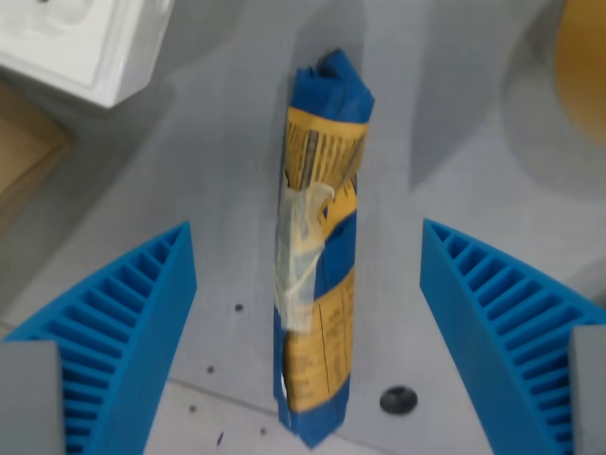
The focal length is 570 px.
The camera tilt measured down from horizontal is 66°.
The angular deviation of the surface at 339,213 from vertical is 39°.
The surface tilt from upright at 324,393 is 54°.
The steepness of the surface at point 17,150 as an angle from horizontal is 88°.
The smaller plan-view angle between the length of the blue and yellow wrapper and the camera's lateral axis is 89°.
